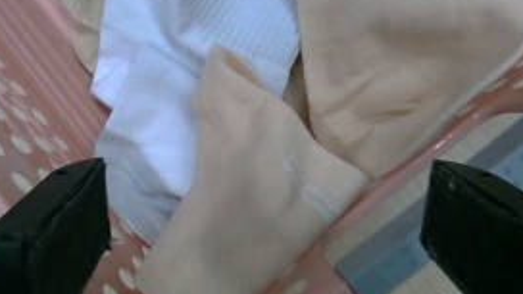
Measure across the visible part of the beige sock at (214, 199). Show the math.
Physical span ≈ 8.3 cm
Edge pixels: (139, 283), (293, 114)
Apparent span = sqrt((293 - 139)^2 + (283 - 114)^2) = 229 px
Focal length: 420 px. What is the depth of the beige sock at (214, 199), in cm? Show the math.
Distance = focal length * physical span / apparent span = 420 * 8.3 / 229 = 15.2 cm
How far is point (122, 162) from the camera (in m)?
0.184
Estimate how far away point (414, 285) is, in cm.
19.8
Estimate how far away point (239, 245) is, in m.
0.148
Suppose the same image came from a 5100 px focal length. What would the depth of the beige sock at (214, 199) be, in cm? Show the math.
Distance = focal length * physical span / apparent span = 5100 * 8.3 / 229 = 184.8 cm
